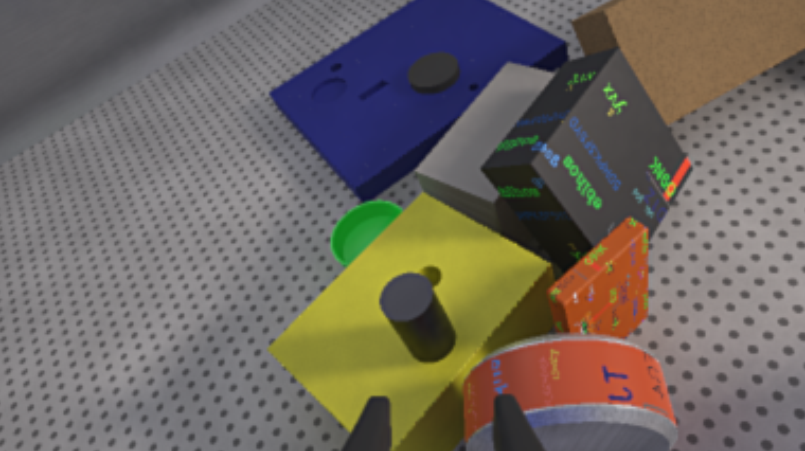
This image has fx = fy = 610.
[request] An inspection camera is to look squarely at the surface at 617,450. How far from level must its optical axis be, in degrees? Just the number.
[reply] 0
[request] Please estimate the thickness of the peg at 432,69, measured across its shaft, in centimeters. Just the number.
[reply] 4
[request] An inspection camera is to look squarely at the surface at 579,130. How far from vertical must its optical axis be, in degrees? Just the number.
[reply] 61
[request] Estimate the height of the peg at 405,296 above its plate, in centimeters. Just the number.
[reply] 4
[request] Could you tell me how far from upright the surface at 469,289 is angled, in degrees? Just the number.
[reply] 90
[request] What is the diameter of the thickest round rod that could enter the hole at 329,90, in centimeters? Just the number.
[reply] 3
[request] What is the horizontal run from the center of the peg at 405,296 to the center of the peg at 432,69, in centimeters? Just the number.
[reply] 24
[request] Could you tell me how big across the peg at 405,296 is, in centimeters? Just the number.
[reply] 2
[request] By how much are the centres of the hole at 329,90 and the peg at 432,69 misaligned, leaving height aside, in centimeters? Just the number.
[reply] 9
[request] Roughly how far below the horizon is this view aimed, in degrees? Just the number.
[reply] 48
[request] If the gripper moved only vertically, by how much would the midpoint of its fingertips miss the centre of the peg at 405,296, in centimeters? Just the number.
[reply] 8
